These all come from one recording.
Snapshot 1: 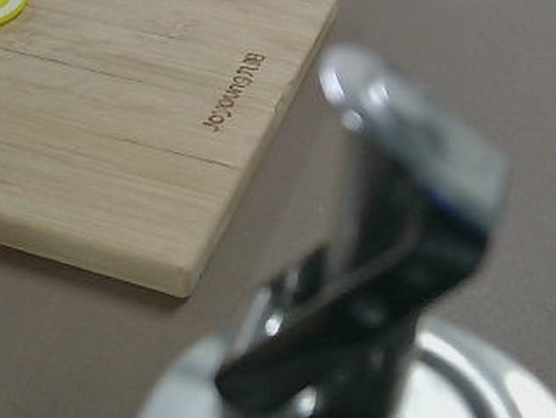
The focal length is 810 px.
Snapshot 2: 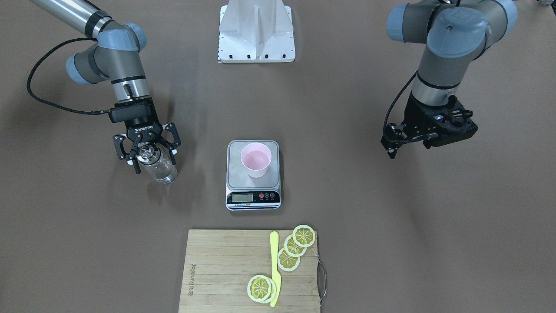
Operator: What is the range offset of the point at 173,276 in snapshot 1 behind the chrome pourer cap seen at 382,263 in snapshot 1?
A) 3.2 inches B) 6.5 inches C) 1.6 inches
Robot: B) 6.5 inches
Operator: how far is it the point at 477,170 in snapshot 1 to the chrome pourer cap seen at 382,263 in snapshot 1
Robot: 0.9 inches
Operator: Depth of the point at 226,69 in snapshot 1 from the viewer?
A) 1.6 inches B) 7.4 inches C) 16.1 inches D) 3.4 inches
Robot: C) 16.1 inches
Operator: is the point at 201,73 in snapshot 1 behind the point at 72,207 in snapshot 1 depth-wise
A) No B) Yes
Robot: B) Yes
